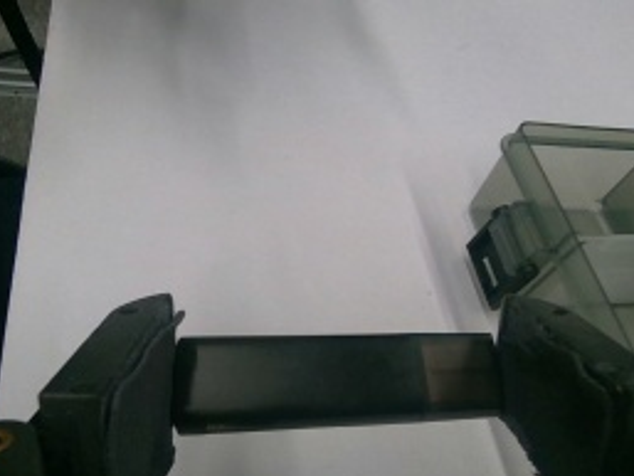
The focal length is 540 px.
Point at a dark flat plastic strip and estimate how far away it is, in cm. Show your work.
Position in the image: (331, 383)
Edge pixels: (335, 337), (337, 425)
Apparent span = √((337 − 335)² + (425 − 337)²) = 88 px
Actual span ≈ 1.4 cm
Distance from the camera = focal length × actual span / apparent span = 540 × 1.4 / 88 = 8.6 cm
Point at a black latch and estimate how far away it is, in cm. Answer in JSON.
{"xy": [499, 252], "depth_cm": 17.8}
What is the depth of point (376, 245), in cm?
19.8
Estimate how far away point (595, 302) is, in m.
0.149
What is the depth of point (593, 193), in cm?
22.0
